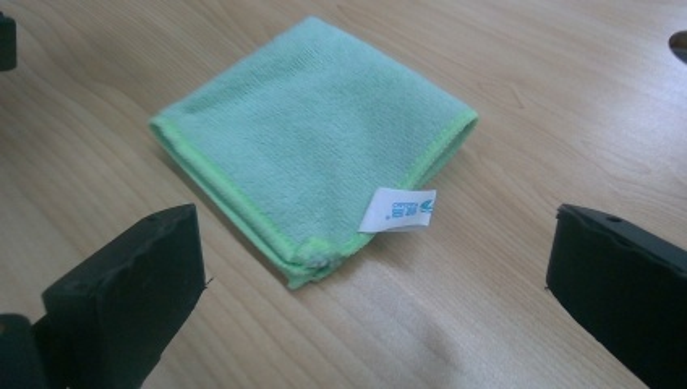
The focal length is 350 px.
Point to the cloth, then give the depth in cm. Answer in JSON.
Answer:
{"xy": [313, 146], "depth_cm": 17.7}

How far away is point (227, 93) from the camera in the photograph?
195 millimetres

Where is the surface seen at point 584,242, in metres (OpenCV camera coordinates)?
(0.051, 0.010, 0.074)

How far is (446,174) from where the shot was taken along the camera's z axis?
0.621 feet

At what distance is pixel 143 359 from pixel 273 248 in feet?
0.317

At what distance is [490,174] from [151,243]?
17.0 centimetres

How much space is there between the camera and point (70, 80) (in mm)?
227

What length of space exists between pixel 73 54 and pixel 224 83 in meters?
0.132

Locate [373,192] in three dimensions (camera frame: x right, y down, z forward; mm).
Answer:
(14, -1, 162)

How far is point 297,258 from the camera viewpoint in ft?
0.507

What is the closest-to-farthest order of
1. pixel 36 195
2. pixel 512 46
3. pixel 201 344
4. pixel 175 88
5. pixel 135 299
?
pixel 135 299 → pixel 201 344 → pixel 36 195 → pixel 175 88 → pixel 512 46

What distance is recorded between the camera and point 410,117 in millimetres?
171

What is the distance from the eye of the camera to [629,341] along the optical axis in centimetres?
6.7

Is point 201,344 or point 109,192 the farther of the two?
point 109,192

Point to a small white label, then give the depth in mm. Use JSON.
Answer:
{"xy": [397, 209], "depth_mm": 153}

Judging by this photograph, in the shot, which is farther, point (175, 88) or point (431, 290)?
point (175, 88)

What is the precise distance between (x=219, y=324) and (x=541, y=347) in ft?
0.445

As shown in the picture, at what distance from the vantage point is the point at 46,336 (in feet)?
0.170

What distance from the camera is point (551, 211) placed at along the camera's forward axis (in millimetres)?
178
